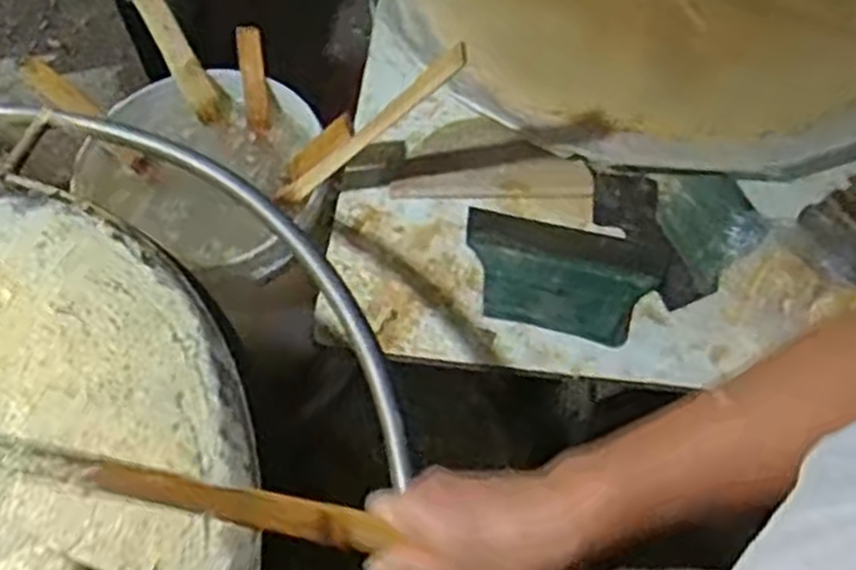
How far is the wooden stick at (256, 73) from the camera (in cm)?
103.7
